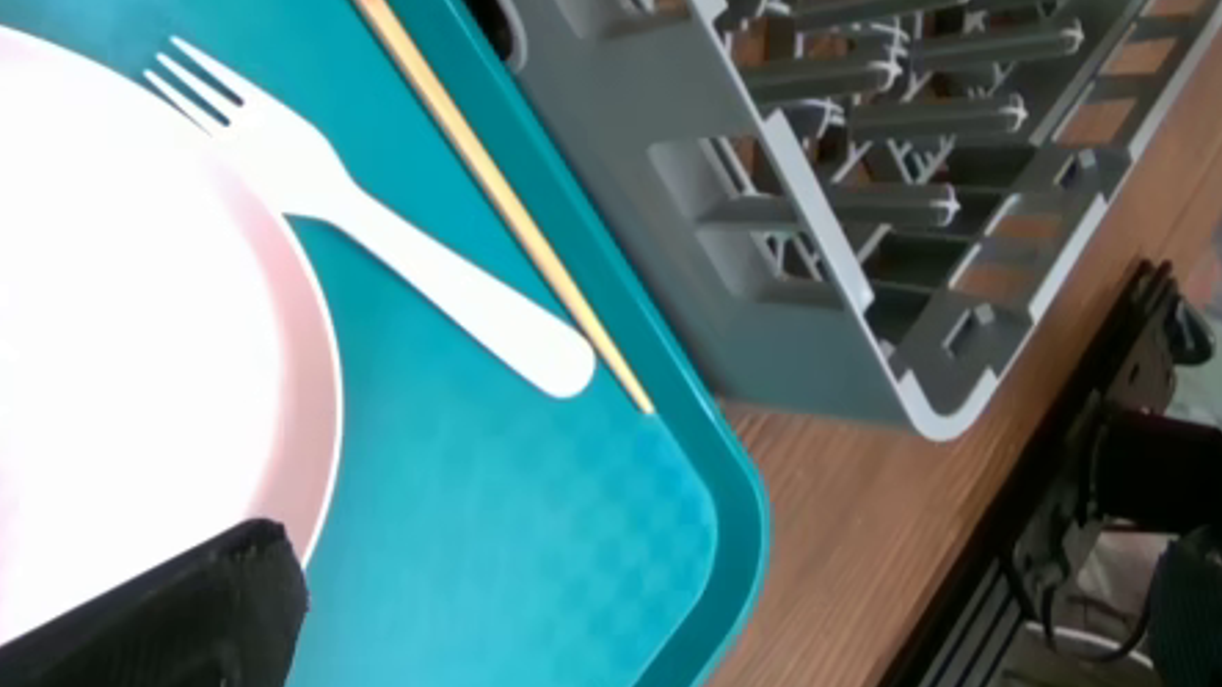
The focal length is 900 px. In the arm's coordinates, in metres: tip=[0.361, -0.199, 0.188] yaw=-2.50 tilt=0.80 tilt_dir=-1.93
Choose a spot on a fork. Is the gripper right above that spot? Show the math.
Fork: at (274, 147)
Going straight down, the gripper lands at: (264, 343)
Offset right in the image ~ 0.004 m
Offset up in the image ~ 0.051 m
Image right, in the arm's axes = (cos(yaw), sin(yaw)) = (cos(-2.50), sin(-2.50)) = (-0.801, -0.598)
Image up, in the arm's axes = (-sin(yaw), cos(yaw)) = (0.598, -0.801)
Move = offset right * image right + offset up * image up = 0.004 * (-0.801, -0.598) + 0.051 * (0.598, -0.801) = (0.027, -0.043) m
New position = tip + move = (0.361, -0.199) + (0.027, -0.043) = (0.388, -0.242) m
Distance to move = sqrt(0.027**2 + (-0.043)**2) = 0.051 m
Lined up (within 0.02 m)? 0.051 >= 0.02, so no
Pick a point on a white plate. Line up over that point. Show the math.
White plate: at (92, 360)
Going straight down, the gripper lands at: (264, 343)
Offset right in the image ~ -0.038 m
Offset up in the image ~ -0.002 m
Image right, in the arm's axes = (cos(yaw), sin(yaw)) = (cos(-2.50), sin(-2.50)) = (-0.801, -0.598)
Image up, in the arm's axes = (-sin(yaw), cos(yaw)) = (0.598, -0.801)
Move = offset right * image right + offset up * image up = -0.038 * (-0.801, -0.598) + (-0.002) * (0.598, -0.801) = (0.029, 0.024) m
New position = tip + move = (0.361, -0.199) + (0.029, 0.024) = (0.390, -0.175) m
Distance to move = sqrt(0.029**2 + 0.024**2) = 0.038 m
Lined up to begin with (within 0.02 m)? 0.038 >= 0.02, so no
